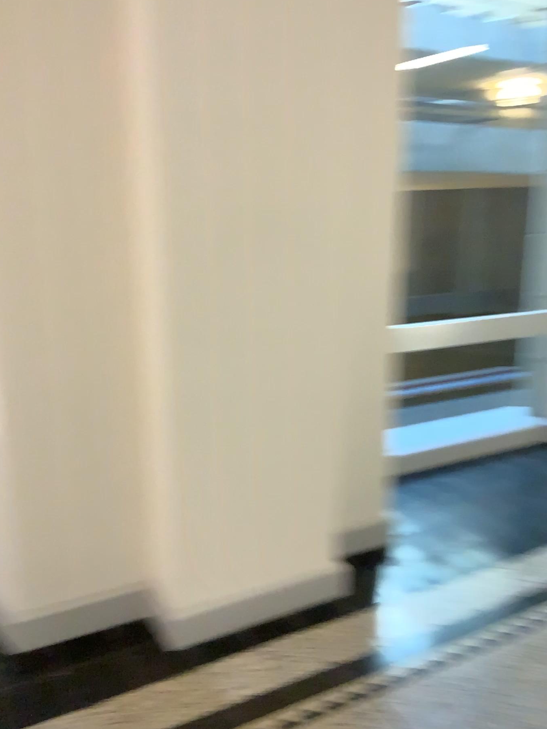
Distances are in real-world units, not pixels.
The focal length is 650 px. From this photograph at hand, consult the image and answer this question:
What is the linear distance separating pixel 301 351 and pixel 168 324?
514 millimetres

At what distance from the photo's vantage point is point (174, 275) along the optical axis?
2022mm

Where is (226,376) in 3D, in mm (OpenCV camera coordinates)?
(-160, 40, 2194)

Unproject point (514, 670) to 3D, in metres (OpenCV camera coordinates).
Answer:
(0.80, 1.01, 2.15)

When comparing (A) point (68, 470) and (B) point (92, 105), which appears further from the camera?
(A) point (68, 470)

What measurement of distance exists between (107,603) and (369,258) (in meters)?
1.70

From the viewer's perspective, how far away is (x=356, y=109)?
8.26ft

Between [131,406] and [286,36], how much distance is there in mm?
1334

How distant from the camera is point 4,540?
2174 millimetres

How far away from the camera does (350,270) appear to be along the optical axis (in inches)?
104

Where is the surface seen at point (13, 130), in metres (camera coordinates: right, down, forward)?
(-0.78, -0.70, 1.94)

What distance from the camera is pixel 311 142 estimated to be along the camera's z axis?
85.4 inches

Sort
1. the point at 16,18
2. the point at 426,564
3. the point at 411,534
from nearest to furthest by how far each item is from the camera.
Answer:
the point at 16,18 < the point at 426,564 < the point at 411,534

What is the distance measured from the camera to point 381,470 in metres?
3.13

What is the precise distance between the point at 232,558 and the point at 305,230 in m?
1.19

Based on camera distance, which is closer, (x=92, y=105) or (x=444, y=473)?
(x=92, y=105)

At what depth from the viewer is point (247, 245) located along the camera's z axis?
84.0 inches

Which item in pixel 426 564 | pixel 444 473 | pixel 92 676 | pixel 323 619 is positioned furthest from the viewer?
pixel 444 473

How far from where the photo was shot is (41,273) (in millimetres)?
2059

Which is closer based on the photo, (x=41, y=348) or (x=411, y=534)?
(x=41, y=348)

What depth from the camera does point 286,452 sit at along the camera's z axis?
2.37 meters

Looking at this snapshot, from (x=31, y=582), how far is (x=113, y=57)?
1769 mm

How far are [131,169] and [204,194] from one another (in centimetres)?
29
